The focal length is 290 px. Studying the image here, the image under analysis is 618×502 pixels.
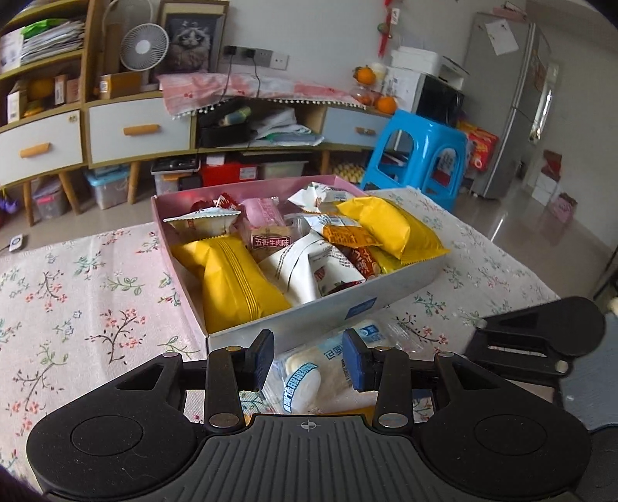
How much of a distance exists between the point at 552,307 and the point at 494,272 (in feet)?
0.894

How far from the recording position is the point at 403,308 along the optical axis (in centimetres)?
26.5

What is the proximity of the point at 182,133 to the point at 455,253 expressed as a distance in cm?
91.0

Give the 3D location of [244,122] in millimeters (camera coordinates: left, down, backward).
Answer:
(238, -524, -937)

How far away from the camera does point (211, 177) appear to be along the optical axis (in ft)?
3.345

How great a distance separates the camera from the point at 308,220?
27.1cm

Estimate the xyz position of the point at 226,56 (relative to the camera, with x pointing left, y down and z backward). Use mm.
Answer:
(348, -881, -939)

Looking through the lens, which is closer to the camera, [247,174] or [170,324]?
[170,324]

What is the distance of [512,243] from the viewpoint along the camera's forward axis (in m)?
1.496

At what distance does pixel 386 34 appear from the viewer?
1168 mm

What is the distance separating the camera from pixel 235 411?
0.208 ft

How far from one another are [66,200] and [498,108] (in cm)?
248.3

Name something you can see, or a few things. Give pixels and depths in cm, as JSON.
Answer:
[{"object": "floral worktop", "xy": [89, 294], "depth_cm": 20.4}, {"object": "snack box", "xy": [321, 313], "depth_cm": 19.8}]

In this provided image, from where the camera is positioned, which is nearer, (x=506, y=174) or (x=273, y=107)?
(x=273, y=107)

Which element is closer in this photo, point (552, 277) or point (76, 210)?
point (76, 210)

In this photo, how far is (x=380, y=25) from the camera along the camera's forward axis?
44.50 inches

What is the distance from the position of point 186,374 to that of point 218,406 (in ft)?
0.099

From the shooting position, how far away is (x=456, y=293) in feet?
1.001
